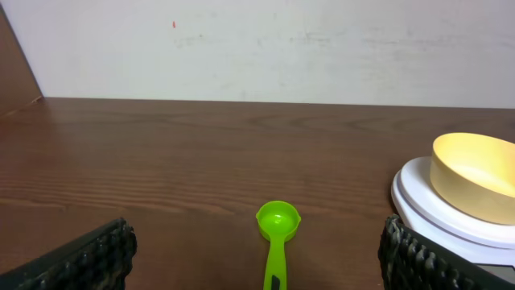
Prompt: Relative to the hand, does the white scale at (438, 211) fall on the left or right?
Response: right

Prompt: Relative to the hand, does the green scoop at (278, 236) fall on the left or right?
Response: right

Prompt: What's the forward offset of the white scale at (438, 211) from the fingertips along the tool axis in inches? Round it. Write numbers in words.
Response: six inches

